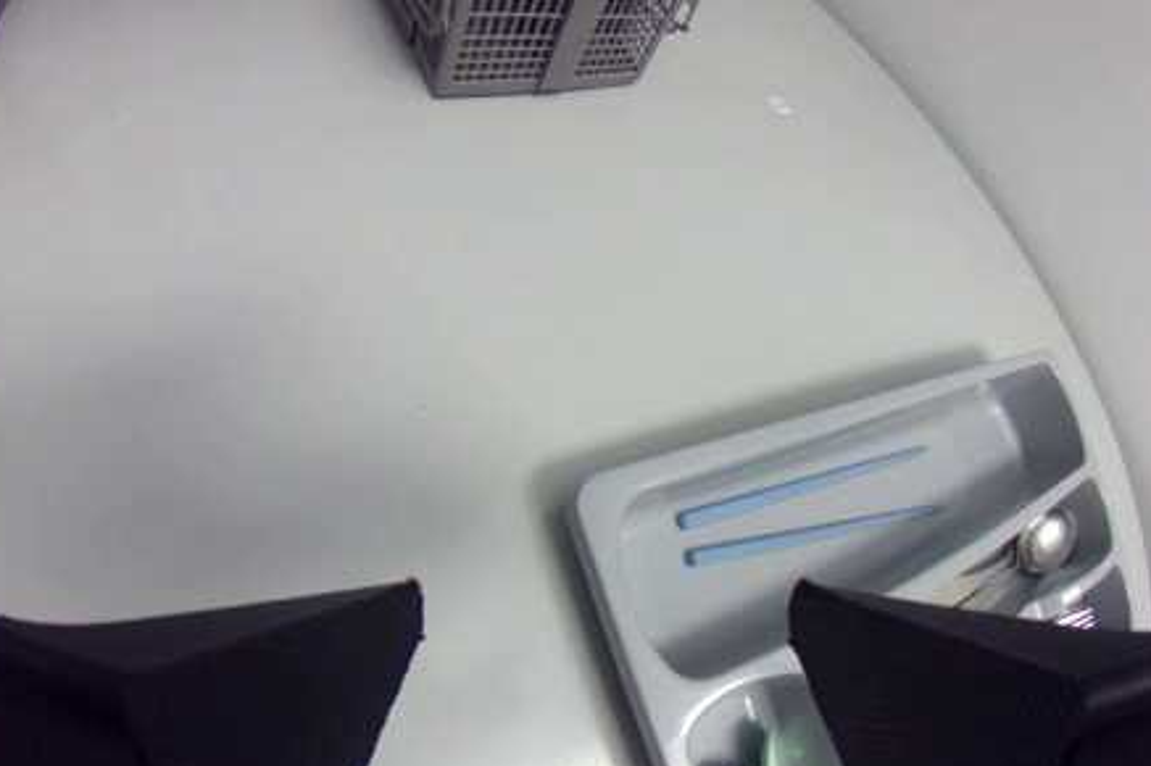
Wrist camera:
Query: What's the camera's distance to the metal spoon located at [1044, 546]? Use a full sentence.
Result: The z-distance from the camera to the metal spoon located at [1044, 546] is 32.1 centimetres.
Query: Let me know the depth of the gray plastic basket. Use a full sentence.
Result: The depth of the gray plastic basket is 25.6 centimetres.
